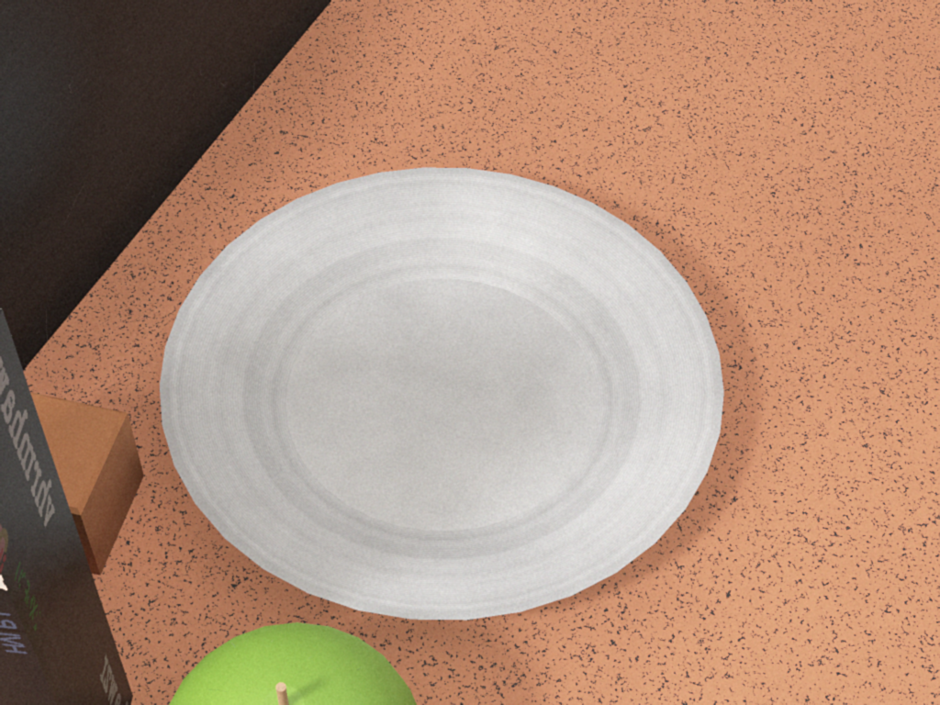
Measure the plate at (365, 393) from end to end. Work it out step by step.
Real span: about 18.3 cm
Opposite edges: (160, 393), (723, 393)
Span in pixels = 723 - 160 = 563 px
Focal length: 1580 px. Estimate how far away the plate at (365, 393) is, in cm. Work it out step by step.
Distance = focal length * real span / span in pixels = 1580 * 18.3 / 563 = 51.4 cm
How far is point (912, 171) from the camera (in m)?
0.606
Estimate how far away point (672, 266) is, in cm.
54.8
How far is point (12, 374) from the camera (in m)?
0.333
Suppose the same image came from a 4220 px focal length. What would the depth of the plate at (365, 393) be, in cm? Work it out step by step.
Distance = focal length * real span / span in pixels = 4220 * 18.3 / 563 = 137.2 cm
